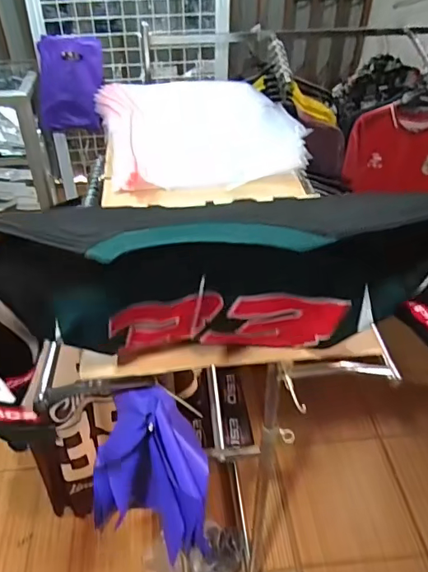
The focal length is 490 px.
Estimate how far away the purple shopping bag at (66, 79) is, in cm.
158.3
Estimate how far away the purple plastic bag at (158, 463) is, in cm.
81.3
